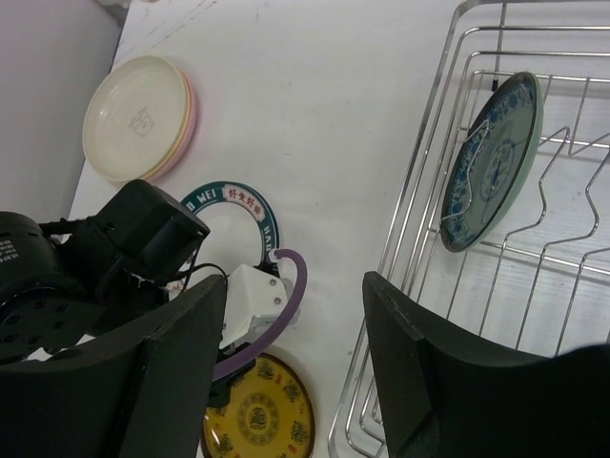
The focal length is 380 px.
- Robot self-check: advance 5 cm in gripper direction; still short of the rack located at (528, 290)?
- Yes.
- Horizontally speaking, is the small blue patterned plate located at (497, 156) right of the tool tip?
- Yes.
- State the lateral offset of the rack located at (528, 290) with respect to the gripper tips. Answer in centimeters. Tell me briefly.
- Approximately 21.1 cm right.
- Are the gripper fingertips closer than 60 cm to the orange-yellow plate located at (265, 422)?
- Yes.
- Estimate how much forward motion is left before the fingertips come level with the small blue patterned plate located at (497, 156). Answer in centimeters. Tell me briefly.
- 14.9 cm more.
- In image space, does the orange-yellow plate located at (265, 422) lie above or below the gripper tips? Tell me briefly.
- The orange-yellow plate located at (265, 422) appears below the gripper tips in the camera image.
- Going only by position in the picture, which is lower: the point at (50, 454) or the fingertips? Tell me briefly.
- In the picture, the point at (50, 454) appears lower than the fingertips.
